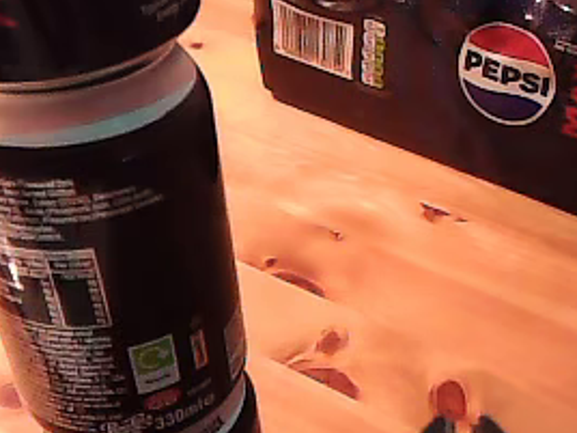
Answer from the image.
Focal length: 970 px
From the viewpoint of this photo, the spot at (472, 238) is 52.2 cm away.
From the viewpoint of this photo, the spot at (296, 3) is 59.0 cm away.
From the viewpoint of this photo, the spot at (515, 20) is 49.6 cm away.
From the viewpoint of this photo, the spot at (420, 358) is 45.7 cm away.
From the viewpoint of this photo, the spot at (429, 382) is 44.4 cm away.
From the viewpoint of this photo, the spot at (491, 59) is 51.5 cm away.
